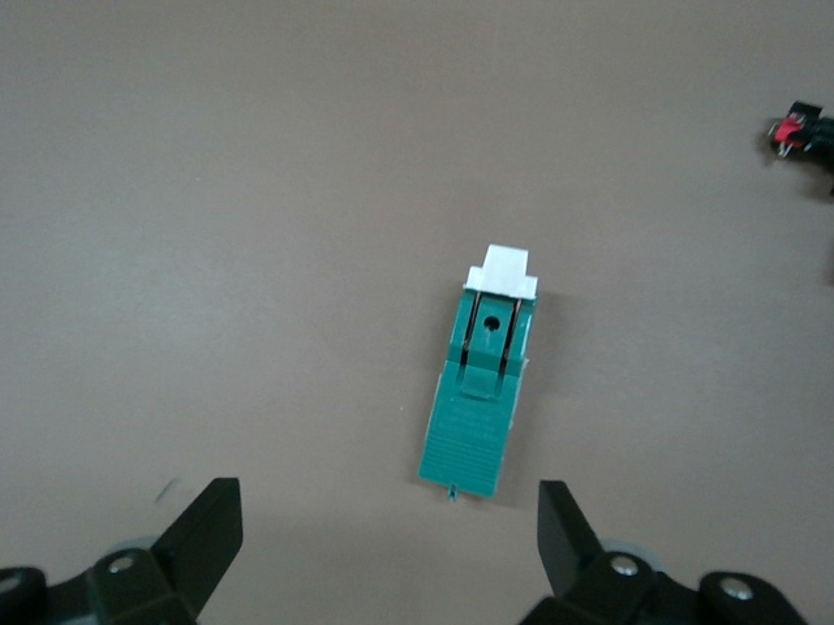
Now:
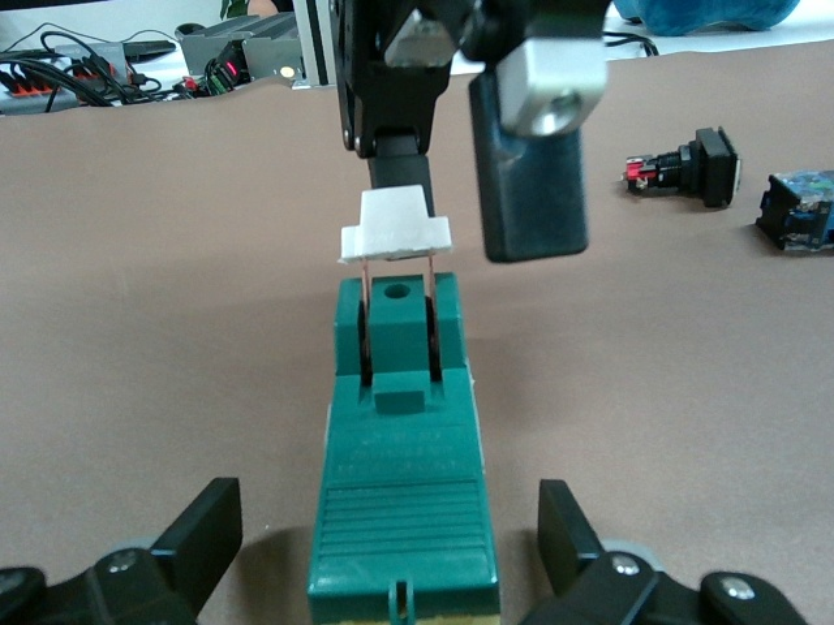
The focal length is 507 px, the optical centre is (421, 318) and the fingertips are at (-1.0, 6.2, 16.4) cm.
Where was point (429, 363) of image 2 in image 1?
[499, 368]
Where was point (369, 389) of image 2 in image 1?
[463, 374]
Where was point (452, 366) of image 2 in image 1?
[511, 374]
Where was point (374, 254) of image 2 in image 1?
[486, 291]
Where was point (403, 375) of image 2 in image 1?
[482, 371]
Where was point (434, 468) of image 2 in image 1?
[482, 437]
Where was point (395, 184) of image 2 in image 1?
[513, 245]
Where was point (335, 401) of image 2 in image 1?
[443, 376]
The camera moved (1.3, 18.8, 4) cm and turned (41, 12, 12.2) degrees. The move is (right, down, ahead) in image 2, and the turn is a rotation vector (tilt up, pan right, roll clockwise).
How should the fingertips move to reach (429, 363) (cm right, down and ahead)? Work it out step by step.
Match in image 1: (499, 368)
Lens distortion: small
With the camera's turn undone = (499, 368) rotated by (-41, -12, -12.2) degrees = (461, 830)
Shift in y = 830 - 363 = 467 px
Pixels from centre = 830 - 318 = 512 px
Depth = (focal length * move down - pixels from centre * move ahead) / shift = (507 * 18.8 - 512 * 4) / 467 = (9531.6 - 2048) / 467 = 7483.6 / 467 = 16.0 cm
Right of the camera = (x - centre x) * depth / focal length = (429 - 421) * 16.0 / 507 = 0.3 cm
Down from the camera = (y - centre y) * depth / focal length = (363 - 318) * 16.0 / 507 = 1.4 cm
Offset = (right, down, depth) - fingertips = (0.3, 1.4, 16.0) - (-1.0, 6.2, 16.4) = (1.3, -4.8, -0.4) cm
Would the fingertips close on that exact spot? no
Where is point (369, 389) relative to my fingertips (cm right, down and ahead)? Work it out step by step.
Match in image 1: (463, 374)
Lens distortion: small
With the camera's turn undone = (463, 374) rotated by (-41, -12, -12.2) degrees = (415, 862)
Shift in y = 862 - 389 = 473 px
Pixels from centre = 862 - 318 = 544 px
Depth = (focal length * move down - pixels from centre * move ahead) / shift = (507 * 18.8 - 544 * 4) / 473 = (9531.6 - 2176) / 473 = 7355.6 / 473 = 15.6 cm
Right of the camera = (x - centre x) * depth / focal length = (369 - 421) * 15.6 / 507 = -1.6 cm
Down from the camera = (y - centre y) * depth / focal length = (389 - 318) * 15.6 / 507 = 2.2 cm
Offset = (right, down, depth) - fingertips = (-1.6, 2.2, 15.6) - (-1.0, 6.2, 16.4) = (-0.6, -4.0, -0.8) cm
Would the fingertips close on that exact spot? no
